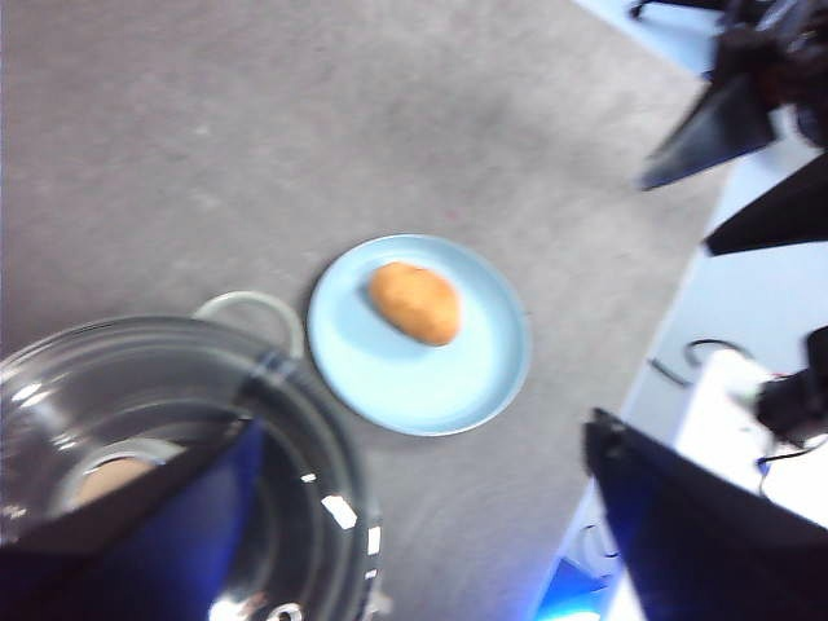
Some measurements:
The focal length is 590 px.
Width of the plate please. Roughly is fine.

Best guess: 0.20 m.

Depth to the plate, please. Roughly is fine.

That's 0.52 m.

